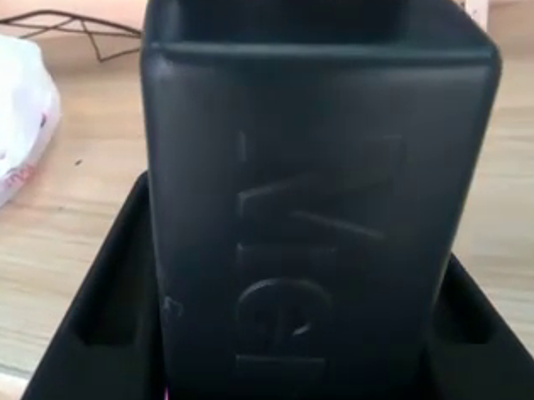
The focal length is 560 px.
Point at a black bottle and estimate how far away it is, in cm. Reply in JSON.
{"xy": [319, 65], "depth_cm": 5.4}
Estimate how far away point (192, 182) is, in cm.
6.1
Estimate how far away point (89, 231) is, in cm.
38.0
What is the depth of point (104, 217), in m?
0.389
